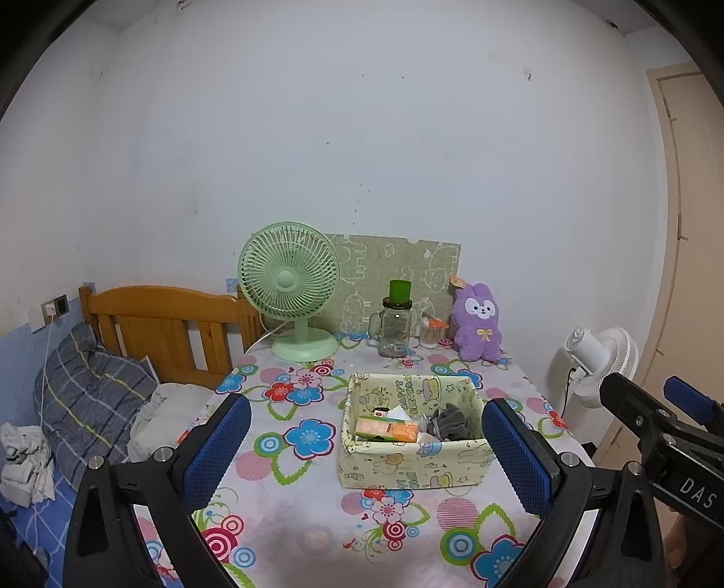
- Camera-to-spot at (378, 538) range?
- Maybe 9.9 inches.
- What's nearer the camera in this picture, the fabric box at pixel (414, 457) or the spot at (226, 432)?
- Going with the spot at (226, 432).
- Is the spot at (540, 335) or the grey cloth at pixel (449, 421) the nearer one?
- the grey cloth at pixel (449, 421)
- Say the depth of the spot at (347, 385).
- Maybe 22.4 inches.
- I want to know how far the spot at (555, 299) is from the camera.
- 30.7 inches, roughly.
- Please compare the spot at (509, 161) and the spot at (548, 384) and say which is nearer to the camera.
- the spot at (509, 161)
